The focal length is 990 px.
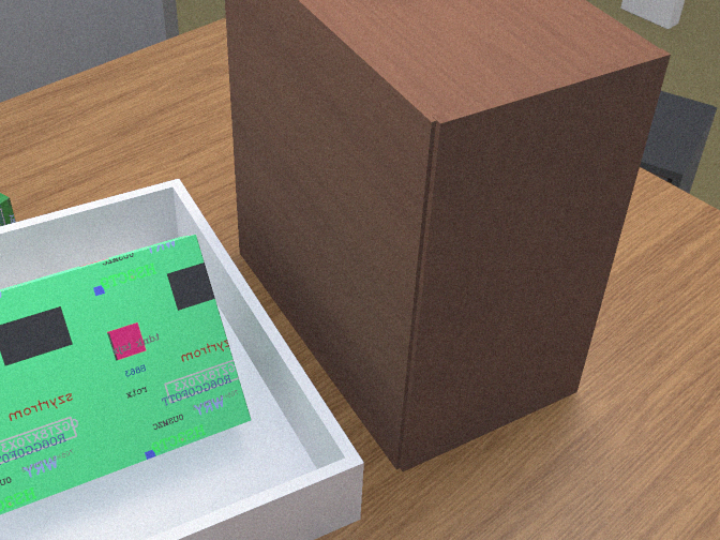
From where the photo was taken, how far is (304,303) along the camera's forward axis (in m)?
0.912

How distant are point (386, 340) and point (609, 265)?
0.195m

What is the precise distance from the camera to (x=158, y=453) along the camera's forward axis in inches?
31.29

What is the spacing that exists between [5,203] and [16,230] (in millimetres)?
89

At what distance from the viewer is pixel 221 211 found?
1093 millimetres

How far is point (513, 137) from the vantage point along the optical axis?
2.126 ft

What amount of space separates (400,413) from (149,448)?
203mm

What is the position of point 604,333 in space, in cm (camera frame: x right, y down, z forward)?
(24.1, 6.3, 97.2)

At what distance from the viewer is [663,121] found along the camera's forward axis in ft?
6.566

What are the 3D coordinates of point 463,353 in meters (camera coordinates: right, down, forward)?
(0.081, 0.065, 0.775)

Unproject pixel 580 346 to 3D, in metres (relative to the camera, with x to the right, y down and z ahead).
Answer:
(0.193, 0.067, 0.864)

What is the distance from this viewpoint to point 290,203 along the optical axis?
862 mm

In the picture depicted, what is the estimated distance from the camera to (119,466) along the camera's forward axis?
78.3 cm

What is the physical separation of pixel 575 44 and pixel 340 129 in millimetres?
178

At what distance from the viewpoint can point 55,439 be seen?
76.4 cm

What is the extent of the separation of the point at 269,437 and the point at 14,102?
2.074ft

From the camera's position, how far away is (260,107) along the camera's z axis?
0.854 metres

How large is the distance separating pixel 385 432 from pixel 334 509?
9.0cm
